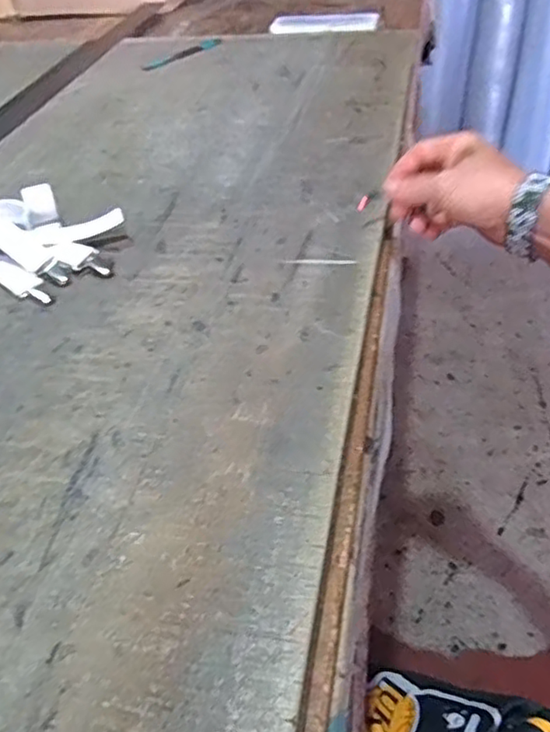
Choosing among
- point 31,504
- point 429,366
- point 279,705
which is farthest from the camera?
point 429,366

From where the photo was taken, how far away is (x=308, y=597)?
30.0 centimetres

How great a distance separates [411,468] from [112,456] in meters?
1.082

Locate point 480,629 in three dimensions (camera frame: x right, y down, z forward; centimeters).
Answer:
(37.6, 48.4, 108.8)

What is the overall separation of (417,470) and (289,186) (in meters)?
0.884

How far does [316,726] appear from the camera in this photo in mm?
275

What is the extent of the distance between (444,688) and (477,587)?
63.2cm

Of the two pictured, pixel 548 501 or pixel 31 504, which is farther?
pixel 548 501

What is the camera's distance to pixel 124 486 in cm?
36.6

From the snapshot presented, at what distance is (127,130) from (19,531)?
61.3 centimetres

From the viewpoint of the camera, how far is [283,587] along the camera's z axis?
0.305 meters

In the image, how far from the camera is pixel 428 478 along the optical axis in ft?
4.401

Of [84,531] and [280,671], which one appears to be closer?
[280,671]

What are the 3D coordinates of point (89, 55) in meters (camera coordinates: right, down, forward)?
(-0.322, -0.539, 1.094)

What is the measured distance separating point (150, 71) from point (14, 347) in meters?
0.668

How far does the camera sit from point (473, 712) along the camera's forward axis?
519 mm

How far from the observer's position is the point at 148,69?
3.264 ft

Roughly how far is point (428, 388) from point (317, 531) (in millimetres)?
1294

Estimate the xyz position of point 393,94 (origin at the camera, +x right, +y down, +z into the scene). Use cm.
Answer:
(15.5, -35.4, 81.6)

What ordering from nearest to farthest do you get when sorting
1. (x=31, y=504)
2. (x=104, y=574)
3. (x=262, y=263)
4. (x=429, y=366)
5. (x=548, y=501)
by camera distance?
(x=104, y=574)
(x=31, y=504)
(x=262, y=263)
(x=548, y=501)
(x=429, y=366)

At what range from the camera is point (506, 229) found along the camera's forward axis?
1.600 ft

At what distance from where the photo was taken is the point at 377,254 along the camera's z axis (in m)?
0.539

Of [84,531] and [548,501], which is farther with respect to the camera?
[548,501]
